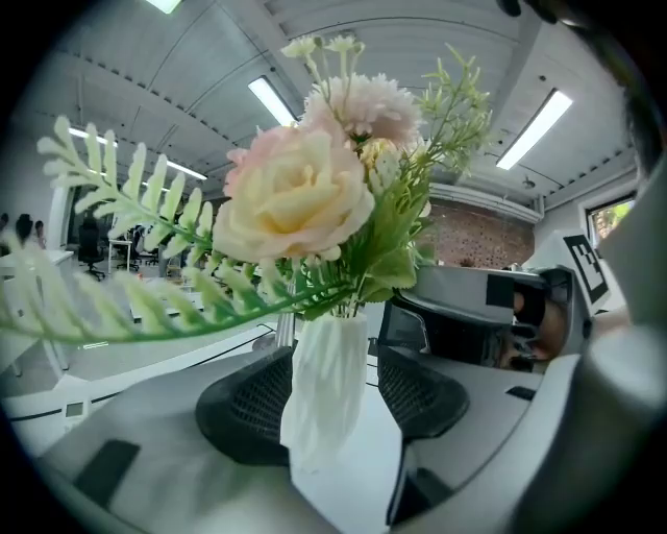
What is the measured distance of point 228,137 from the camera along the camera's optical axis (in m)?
1.904

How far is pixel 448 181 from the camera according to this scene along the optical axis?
2240 millimetres

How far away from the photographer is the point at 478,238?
212.6 cm

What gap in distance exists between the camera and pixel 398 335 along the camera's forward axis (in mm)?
818

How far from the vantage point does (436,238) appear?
2376mm

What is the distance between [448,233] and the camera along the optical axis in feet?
7.569

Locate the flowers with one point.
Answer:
(302,198)

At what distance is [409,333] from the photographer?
81.4 centimetres

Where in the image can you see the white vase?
(325, 386)

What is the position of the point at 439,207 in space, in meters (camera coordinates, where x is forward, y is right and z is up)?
(2.355, 1.802, 1.083)

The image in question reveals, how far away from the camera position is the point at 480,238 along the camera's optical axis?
211.4cm
